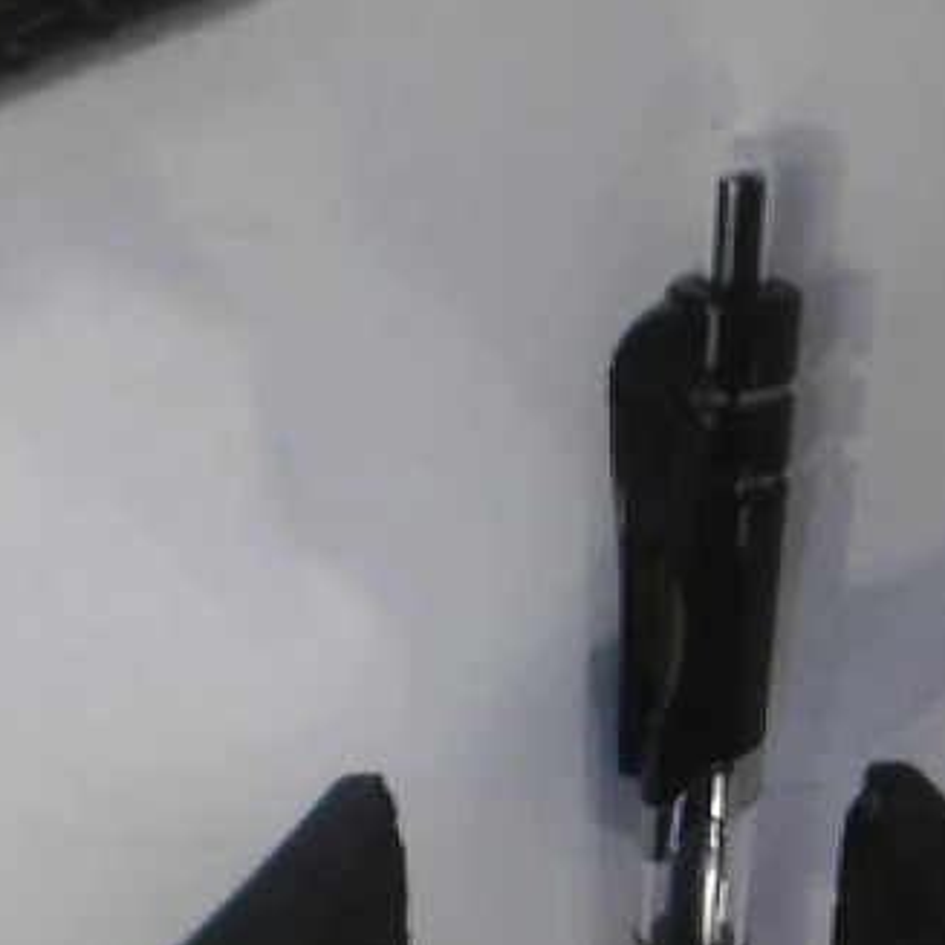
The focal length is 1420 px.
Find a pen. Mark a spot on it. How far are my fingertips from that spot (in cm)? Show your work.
Where the fingertips would meet: at (609, 812), depth ≈ 12.1 cm
Pen: at (706, 368), depth ≈ 11.6 cm
Forward = object depth − fingertip depth = 11.6 − 12.1 = -0.5 cm
Right of the fingertips ≈ 0.8 cm
Down from the fingertips ≈ -3.7 cm
Straight-line distance = √(forward² + right² + down²) = √((-0.5)² + 0.8² + (-3.7)²) = 3.8 cm
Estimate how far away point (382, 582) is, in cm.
13.5
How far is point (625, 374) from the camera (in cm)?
11.9
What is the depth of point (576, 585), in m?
0.134
